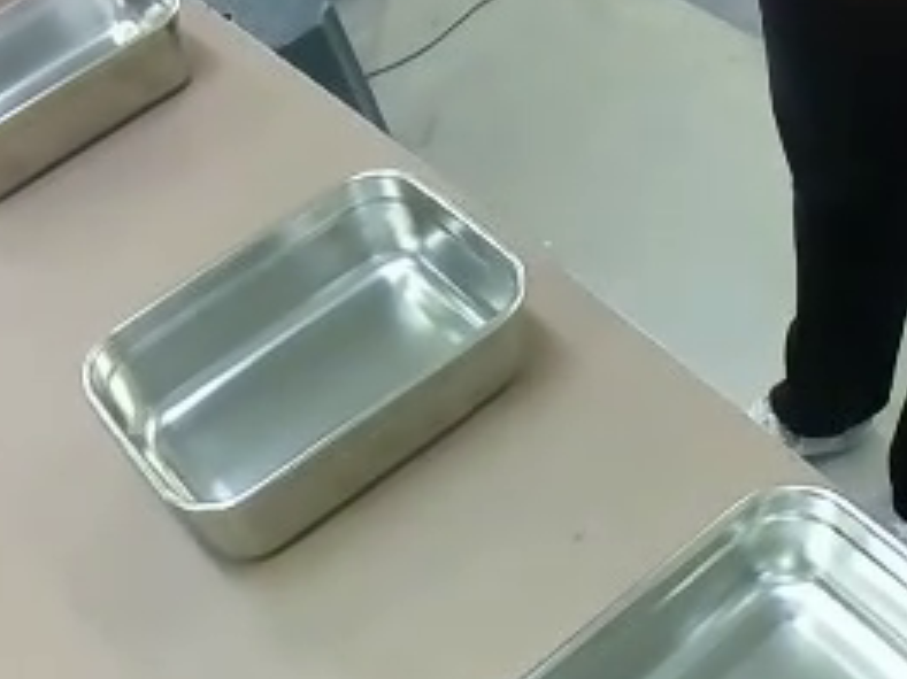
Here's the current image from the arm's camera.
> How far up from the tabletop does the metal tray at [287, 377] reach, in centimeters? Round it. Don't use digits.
Five centimetres
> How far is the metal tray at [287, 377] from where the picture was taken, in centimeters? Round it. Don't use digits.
Fifty-nine centimetres
